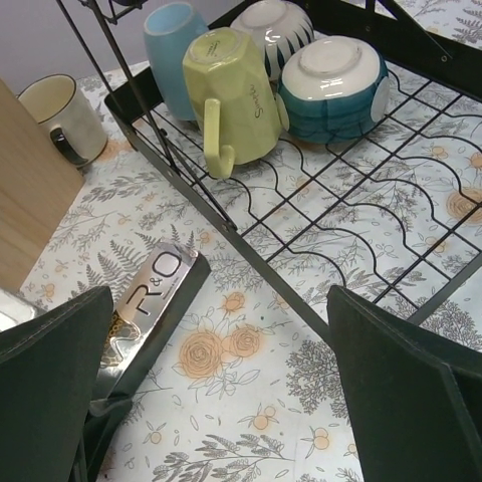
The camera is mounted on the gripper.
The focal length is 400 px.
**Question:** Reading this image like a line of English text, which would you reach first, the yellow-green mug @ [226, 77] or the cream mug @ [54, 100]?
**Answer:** the cream mug

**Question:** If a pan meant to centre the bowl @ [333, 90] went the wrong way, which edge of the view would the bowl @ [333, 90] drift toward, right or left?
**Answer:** right

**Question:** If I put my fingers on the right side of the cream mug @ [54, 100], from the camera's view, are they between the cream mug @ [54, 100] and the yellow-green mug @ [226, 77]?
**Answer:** yes

